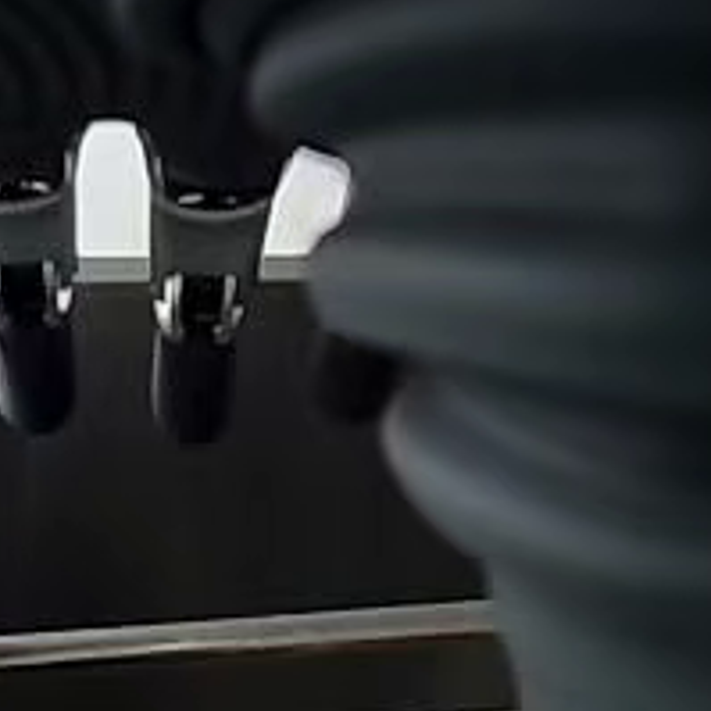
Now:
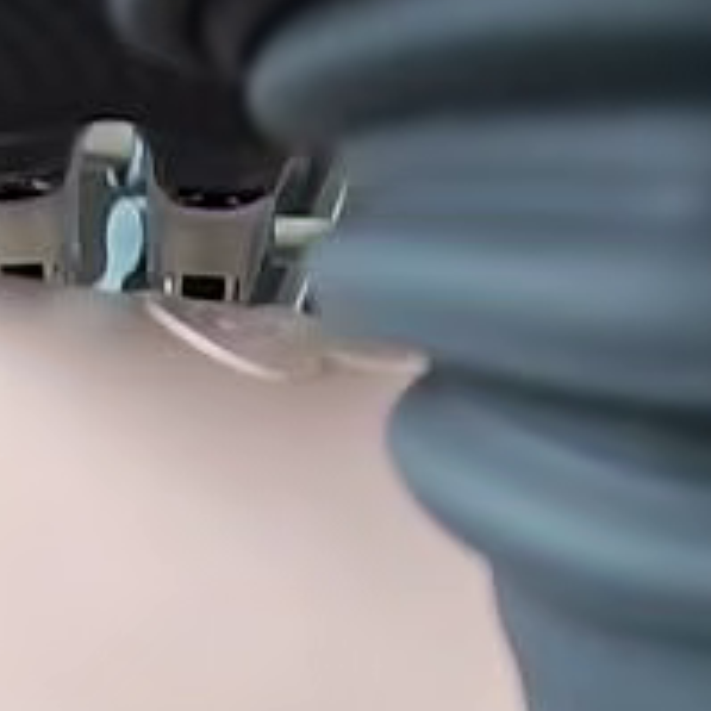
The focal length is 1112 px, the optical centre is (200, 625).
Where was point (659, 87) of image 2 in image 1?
on the gripper
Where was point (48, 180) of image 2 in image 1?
on the gripper
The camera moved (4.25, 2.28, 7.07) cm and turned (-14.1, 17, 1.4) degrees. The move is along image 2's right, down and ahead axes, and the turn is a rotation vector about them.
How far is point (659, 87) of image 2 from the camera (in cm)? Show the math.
Match in image 1: it moves with the camera, so can't triangulate
Depth ~ 4.7 cm
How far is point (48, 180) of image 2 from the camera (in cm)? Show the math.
Match in image 1: it moves with the camera, so can't triangulate
Depth ~ 13.4 cm
